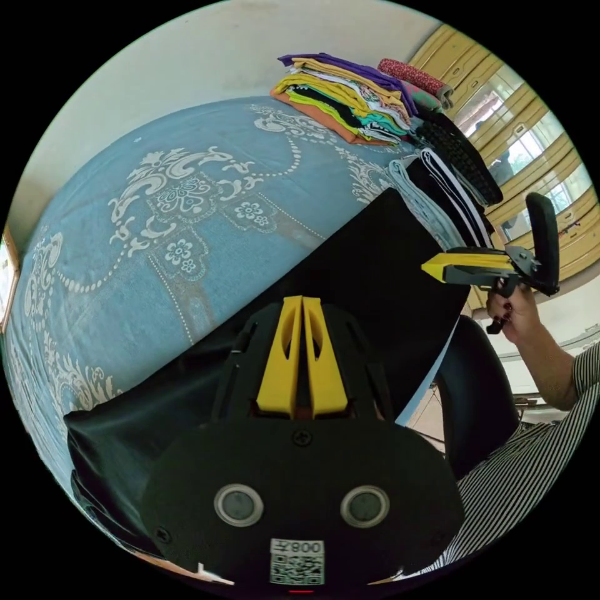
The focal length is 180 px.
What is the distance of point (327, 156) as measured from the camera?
1.508ft

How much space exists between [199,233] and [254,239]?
0.371 ft

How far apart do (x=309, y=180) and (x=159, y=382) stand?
55.4 cm

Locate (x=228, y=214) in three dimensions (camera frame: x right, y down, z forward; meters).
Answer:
(-0.155, -0.192, 0.317)

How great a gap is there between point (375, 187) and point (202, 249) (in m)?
0.551

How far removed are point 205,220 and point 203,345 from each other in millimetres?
248

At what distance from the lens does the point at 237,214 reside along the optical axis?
0.322 metres

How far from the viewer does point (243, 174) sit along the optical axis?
13.94 inches

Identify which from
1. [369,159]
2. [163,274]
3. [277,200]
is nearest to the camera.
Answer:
[163,274]

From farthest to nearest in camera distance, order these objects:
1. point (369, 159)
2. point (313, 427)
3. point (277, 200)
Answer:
point (369, 159) > point (277, 200) > point (313, 427)

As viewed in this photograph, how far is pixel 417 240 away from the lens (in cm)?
43.8

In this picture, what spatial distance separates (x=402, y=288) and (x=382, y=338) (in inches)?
5.50

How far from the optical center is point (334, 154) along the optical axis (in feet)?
1.560

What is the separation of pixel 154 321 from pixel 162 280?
74mm

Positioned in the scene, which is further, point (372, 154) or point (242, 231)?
point (372, 154)

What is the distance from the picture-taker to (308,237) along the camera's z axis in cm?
35.0

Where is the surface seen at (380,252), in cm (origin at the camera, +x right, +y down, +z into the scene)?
(18.7, -12.8, 38.5)

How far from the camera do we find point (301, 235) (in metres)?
0.346

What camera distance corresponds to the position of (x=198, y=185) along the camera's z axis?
1.033 feet

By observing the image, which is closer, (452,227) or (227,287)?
(227,287)

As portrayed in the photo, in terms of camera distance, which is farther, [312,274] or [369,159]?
[369,159]

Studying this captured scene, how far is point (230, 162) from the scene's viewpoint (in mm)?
355

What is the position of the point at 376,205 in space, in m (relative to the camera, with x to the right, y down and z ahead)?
(0.215, -0.292, 0.435)
